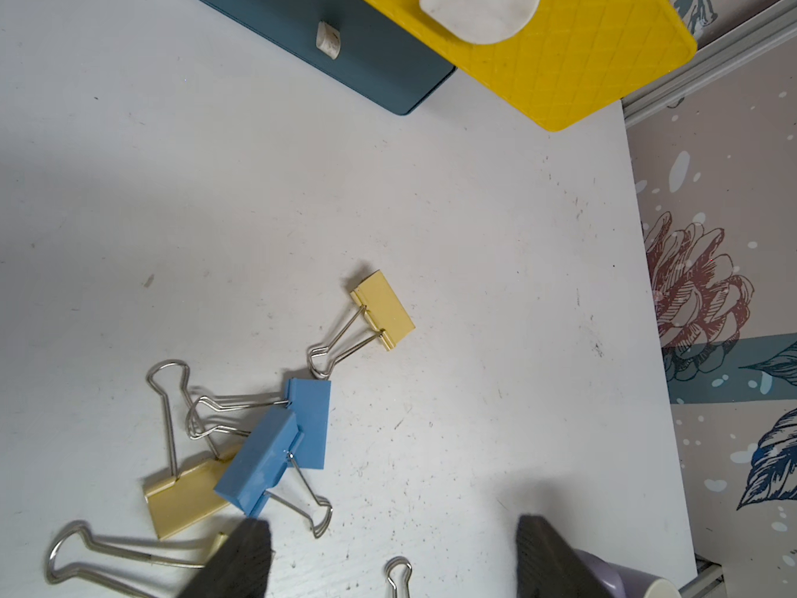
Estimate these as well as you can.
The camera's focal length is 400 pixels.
How far are the fingers' ends from the yellow clip located at (184, 503) (inches)? -> 6.2
